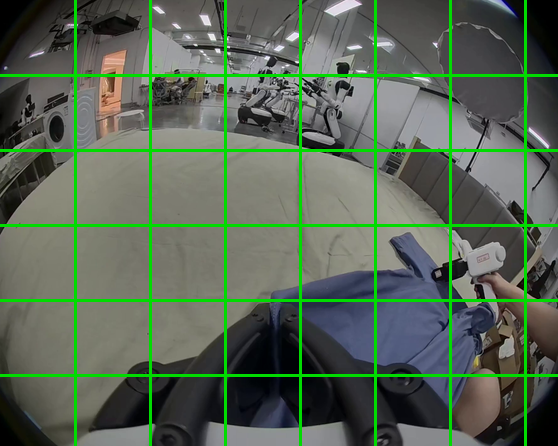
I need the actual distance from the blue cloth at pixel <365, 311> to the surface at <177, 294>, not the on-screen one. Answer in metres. about 0.240m
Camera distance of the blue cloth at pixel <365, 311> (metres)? about 0.196m
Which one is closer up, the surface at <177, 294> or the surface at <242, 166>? the surface at <177, 294>
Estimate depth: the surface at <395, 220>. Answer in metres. about 0.533m
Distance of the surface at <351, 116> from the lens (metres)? about 3.259m
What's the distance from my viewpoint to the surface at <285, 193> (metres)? about 0.448m
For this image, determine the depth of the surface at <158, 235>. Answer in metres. about 0.243m
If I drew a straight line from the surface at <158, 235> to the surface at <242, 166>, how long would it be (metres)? about 0.340m
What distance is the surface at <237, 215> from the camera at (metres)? about 0.331m
